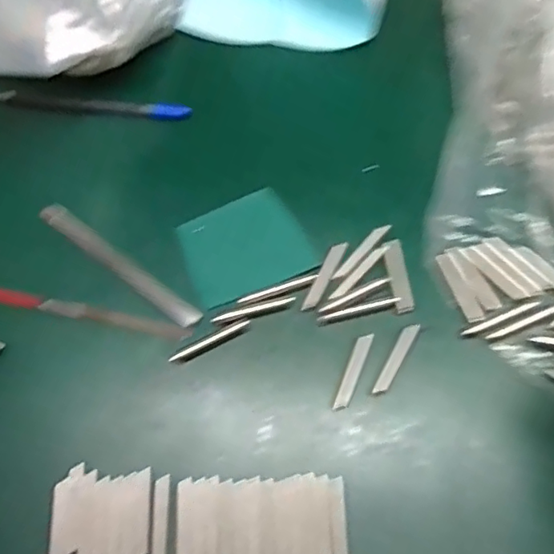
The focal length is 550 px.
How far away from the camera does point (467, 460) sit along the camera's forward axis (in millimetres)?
319

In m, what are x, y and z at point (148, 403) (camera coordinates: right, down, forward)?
(-0.079, 0.080, 0.330)

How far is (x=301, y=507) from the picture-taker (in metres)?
0.303

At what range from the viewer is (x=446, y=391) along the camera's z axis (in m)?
0.334

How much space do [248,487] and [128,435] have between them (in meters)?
0.079

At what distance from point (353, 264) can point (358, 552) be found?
0.176 m

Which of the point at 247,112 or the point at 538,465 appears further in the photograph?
the point at 247,112

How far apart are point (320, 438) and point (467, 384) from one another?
0.098 m

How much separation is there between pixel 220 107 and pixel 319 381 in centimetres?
23.5

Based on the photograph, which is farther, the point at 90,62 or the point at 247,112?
the point at 247,112

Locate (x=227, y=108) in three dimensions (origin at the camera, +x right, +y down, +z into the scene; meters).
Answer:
(-0.039, -0.127, 0.448)

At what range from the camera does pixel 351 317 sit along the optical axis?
34.8 cm

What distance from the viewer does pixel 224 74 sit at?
0.447 metres

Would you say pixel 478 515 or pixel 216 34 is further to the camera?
pixel 216 34

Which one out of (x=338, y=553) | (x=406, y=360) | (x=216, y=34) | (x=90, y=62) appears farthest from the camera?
(x=216, y=34)

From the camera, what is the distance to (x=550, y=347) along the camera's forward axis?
0.343 m

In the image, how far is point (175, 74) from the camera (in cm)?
44.9

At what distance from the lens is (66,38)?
14.31 inches

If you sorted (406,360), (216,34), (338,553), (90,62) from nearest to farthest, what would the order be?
(338,553)
(406,360)
(90,62)
(216,34)

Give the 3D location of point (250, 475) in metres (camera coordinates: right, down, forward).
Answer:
(-0.015, 0.118, 0.312)

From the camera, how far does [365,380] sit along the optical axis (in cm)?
33.4

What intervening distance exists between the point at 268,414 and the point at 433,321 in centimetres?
11.9

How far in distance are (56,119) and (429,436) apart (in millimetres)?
354
